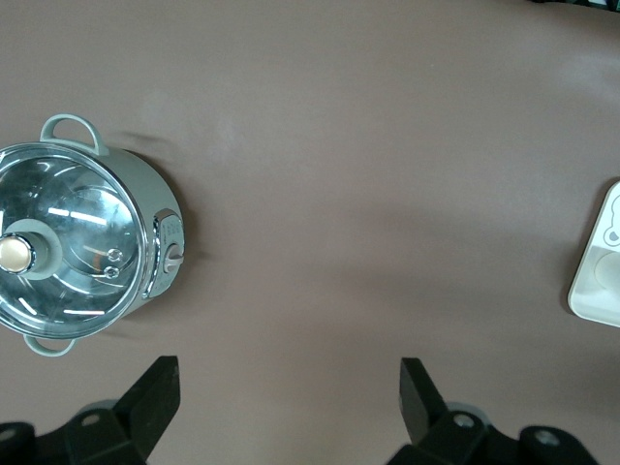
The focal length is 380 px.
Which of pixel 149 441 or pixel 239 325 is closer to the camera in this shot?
pixel 149 441

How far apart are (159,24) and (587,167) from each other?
2.151 feet

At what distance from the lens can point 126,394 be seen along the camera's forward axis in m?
0.119

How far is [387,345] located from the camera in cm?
59.9

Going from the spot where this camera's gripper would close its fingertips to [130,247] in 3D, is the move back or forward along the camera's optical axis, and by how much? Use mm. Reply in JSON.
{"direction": "forward", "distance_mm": 333}

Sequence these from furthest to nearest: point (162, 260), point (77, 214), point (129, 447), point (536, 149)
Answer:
1. point (536, 149)
2. point (77, 214)
3. point (162, 260)
4. point (129, 447)

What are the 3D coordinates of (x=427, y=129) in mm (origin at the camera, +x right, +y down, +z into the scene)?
(167, -156, 545)

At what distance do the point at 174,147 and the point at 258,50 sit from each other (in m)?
0.186

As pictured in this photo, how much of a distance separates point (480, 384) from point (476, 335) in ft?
0.276

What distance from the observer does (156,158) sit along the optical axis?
56.3 cm

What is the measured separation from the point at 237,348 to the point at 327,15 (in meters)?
0.520

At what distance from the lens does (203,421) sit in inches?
24.81

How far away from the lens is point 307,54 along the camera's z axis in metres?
0.533

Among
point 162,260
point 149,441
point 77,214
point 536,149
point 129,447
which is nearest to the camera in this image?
point 129,447

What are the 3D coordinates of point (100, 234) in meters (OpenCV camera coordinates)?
(-0.290, -0.002, 0.509)

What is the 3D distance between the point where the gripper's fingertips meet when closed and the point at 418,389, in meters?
0.062

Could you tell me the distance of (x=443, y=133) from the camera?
54.5 centimetres

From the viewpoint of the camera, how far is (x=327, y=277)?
1.917 ft

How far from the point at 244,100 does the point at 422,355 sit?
1.573ft

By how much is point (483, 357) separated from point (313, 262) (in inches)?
12.39

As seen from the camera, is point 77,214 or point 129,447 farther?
point 77,214

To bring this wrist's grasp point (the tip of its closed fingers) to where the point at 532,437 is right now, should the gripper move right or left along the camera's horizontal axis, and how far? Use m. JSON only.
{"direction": "right", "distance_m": 0.067}

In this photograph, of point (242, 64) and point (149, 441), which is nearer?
point (149, 441)

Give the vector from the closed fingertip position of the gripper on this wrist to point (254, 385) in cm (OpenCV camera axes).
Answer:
(-8.7, 18.2, 45.2)

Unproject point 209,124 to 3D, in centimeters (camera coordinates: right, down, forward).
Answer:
(-15.3, -16.6, 55.3)

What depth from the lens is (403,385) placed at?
0.142m

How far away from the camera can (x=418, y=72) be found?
533 mm
